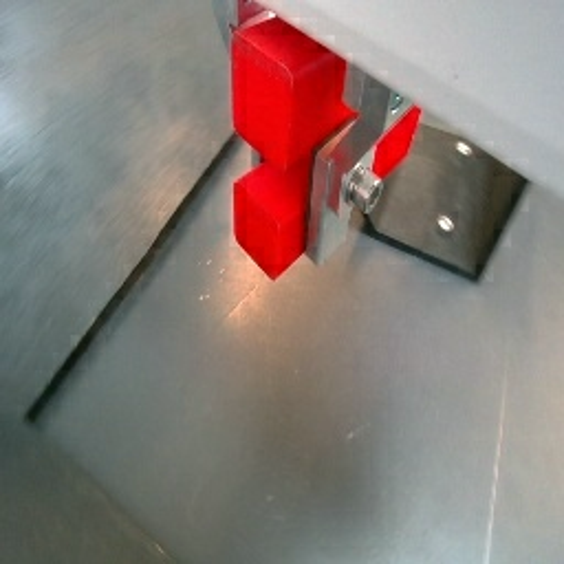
Does the gap between the lens and the spot at pixel <23, 327> exceed 80 mm?
yes
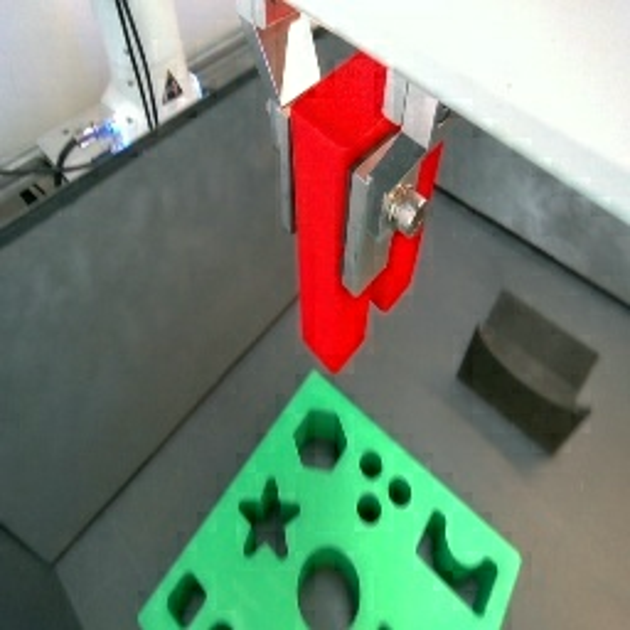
Does the gap between the lens and the board near <345, 530> exceed 100 mm?
yes
